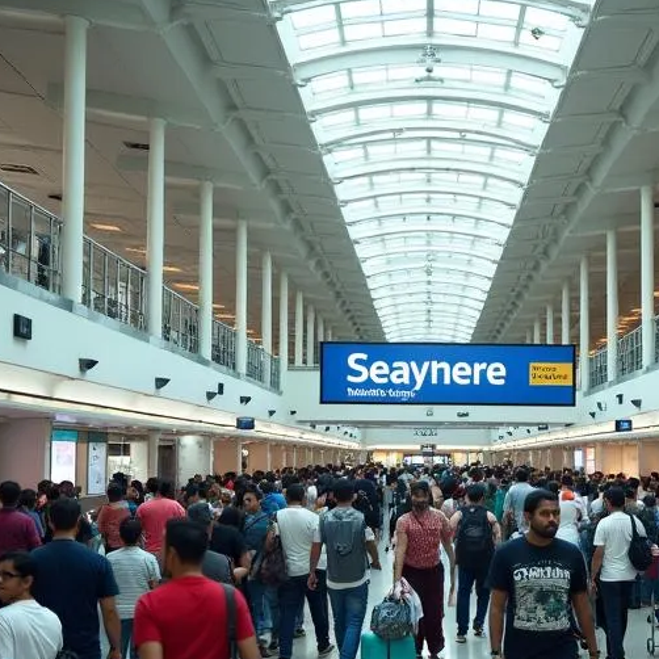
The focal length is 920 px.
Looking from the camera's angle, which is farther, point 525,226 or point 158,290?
point 525,226

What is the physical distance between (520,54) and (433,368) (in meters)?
5.99

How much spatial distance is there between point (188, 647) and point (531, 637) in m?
1.87

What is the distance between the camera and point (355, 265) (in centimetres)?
3466

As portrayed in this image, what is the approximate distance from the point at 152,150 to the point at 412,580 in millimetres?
12004

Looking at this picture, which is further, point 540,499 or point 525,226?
point 525,226

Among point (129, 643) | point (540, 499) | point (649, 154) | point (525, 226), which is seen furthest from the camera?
point (525, 226)

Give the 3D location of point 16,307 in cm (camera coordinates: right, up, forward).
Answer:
(-354, 20, 1114)

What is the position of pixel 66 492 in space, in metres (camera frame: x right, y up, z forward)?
(-3.08, -1.95, 11.13)

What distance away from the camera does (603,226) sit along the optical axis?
2548cm

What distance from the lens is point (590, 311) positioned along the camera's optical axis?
37.9 m

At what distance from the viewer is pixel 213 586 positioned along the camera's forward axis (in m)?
3.73

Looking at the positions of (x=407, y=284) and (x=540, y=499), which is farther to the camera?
(x=407, y=284)

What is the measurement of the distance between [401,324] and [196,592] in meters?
53.0

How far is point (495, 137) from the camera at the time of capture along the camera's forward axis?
797 inches

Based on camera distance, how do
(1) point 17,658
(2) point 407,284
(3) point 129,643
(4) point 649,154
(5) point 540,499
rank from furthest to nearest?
(2) point 407,284 > (4) point 649,154 > (3) point 129,643 > (5) point 540,499 > (1) point 17,658

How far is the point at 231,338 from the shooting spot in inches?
1062

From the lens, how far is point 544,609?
4.50 metres

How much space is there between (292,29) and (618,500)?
10.7 m

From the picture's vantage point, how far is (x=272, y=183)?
24079mm

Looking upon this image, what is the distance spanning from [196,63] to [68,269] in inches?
183

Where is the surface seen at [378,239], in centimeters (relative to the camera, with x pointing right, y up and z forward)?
(171, 294, 3149)

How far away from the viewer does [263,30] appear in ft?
50.4
